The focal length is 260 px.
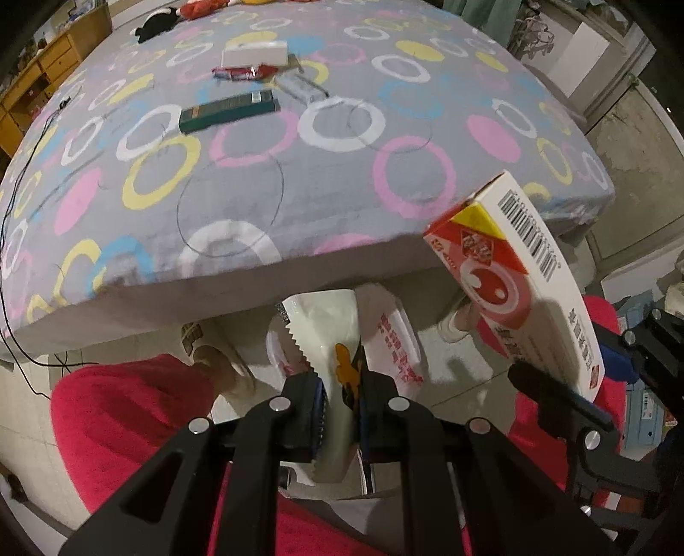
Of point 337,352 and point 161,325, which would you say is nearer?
point 337,352

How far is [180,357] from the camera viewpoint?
575 mm

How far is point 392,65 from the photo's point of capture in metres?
0.321

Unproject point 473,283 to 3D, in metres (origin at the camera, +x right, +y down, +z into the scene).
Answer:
(0.046, -0.001, 0.082)

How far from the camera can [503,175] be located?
64mm

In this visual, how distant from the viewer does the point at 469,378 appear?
0.632 m

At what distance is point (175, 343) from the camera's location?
22.96 inches

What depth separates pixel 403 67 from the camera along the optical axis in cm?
32.2

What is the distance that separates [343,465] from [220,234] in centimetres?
20.2

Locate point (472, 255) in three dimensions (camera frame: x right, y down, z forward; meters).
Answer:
(0.042, -0.010, 0.075)

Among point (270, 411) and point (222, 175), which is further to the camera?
point (222, 175)

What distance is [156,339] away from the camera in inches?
22.79

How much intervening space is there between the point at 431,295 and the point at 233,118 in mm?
620

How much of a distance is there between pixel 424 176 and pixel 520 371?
22.1cm

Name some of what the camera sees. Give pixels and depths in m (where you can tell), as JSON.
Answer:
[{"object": "red packet", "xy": [239, 74], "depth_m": 0.263}, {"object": "light shoe", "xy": [243, 383], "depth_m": 0.552}, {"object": "bed", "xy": [239, 214], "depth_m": 0.215}, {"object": "white box", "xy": [254, 54]}, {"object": "white plastic bag", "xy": [395, 338], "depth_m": 0.467}, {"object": "pale wrapper", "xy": [325, 325], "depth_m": 0.096}]

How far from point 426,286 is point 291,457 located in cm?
67.6

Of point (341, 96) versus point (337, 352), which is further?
point (341, 96)

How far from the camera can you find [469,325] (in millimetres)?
593
